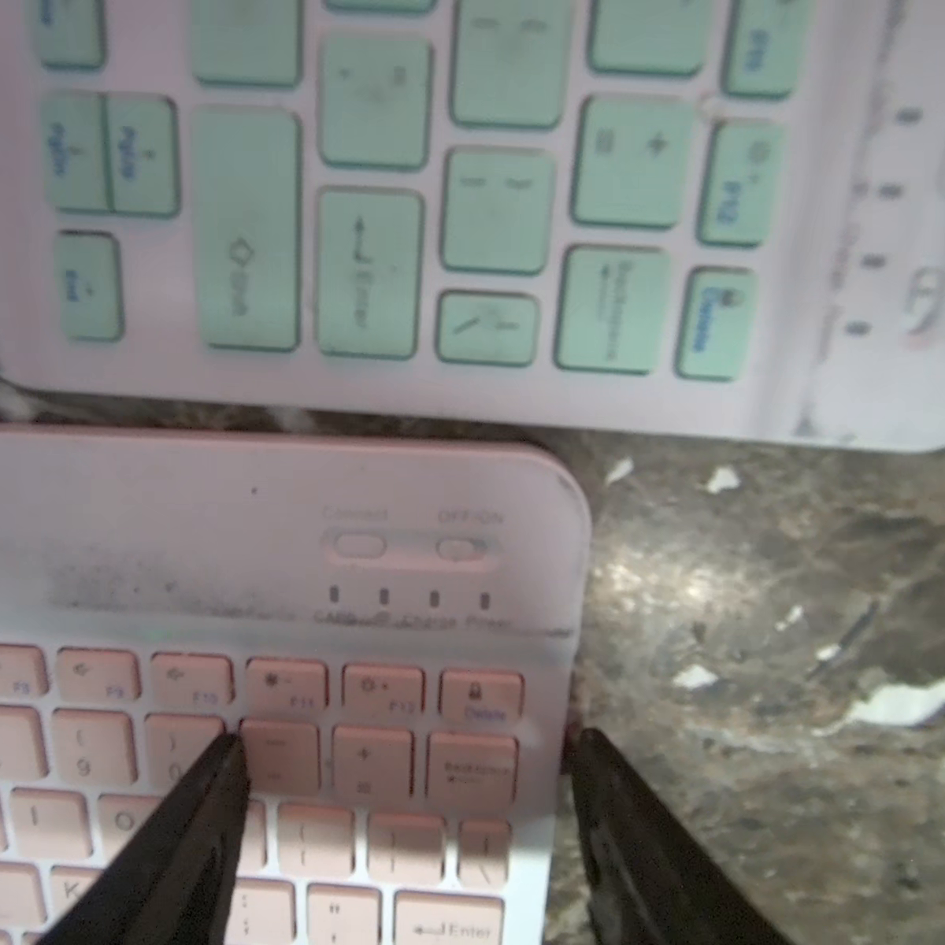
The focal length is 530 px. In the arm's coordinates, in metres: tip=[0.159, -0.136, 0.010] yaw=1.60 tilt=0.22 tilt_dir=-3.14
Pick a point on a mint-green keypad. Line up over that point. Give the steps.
Mint-green keypad: pixel (636, 132)
Spot straight below the gripper: (408, 759)
Gap right in the image ≈ 0.030 m
Gap up in the image ≈ 0.093 m
Image right, in the arm's axes = (cos(yaw), sin(yaw)) = (cos(1.60), sin(1.60)) = (-0.029, 1.000)
Image up, in the arm's axes = (-sin(yaw), cos(yaw)) = (-1.000, -0.029)
Move = gap right * image right + gap up * image up = 0.030 * (-0.029, 1.000) + 0.093 * (-1.000, -0.029) = (-0.094, 0.027) m
Target = tip + move = (0.159, -0.136) + (-0.094, 0.027) = (0.065, -0.109) m
Distance to move = sqrt((-0.094)^2 + 0.027^2) = 0.098 m
Lined up before moving (within 0.02 m)? 0.098 >= 0.02, so no
